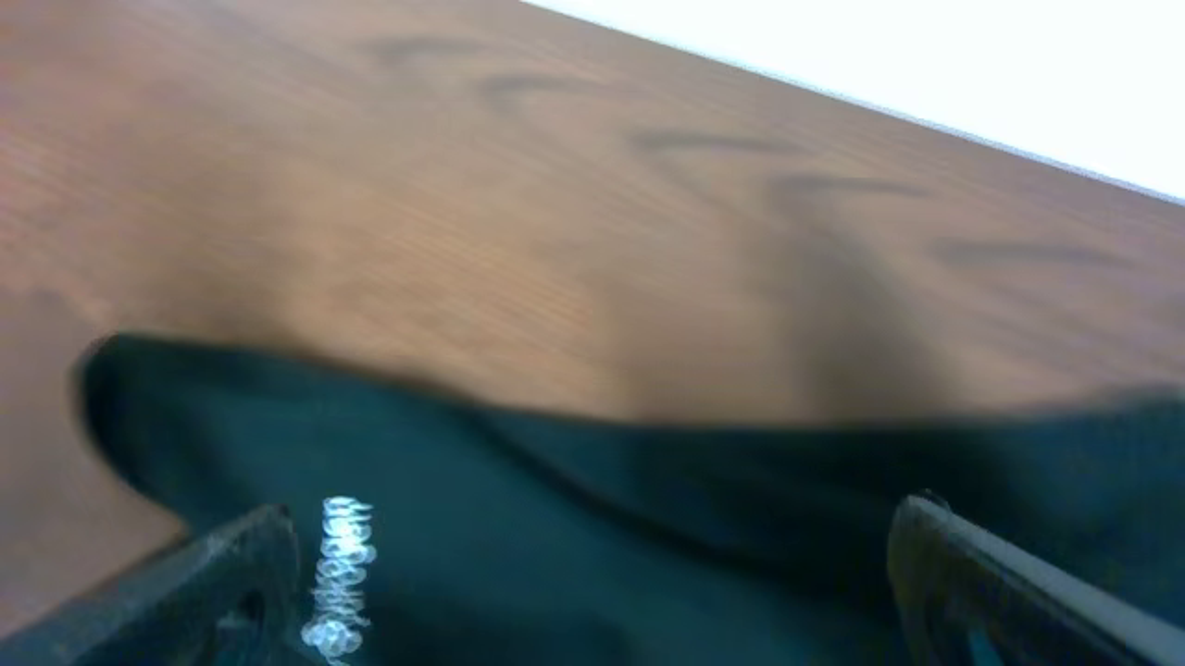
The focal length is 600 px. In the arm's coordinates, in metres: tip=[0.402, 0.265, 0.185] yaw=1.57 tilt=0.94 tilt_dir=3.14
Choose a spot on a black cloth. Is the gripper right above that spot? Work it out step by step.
Black cloth: pixel (589, 542)
Going straight down, the gripper lands at: (587, 624)
Offset right in the image: about 0.001 m
Offset up in the image: about 0.034 m
Image right, in the arm's axes = (cos(yaw), sin(yaw)) = (cos(1.57), sin(1.57)) = (0.001, 1.000)
Image up, in the arm's axes = (-sin(yaw), cos(yaw)) = (-1.000, 0.001)
Move = offset right * image right + offset up * image up = 0.001 * (0.001, 1.000) + 0.034 * (-1.000, 0.001) = (-0.034, 0.001) m
Goal = tip + move = (0.402, 0.265) + (-0.034, 0.001) = (0.368, 0.266) m
Distance to move = sqrt((-0.034)^2 + 0.001^2) = 0.034 m
Lined up (within 0.02 m)? 0.034 >= 0.02, so no
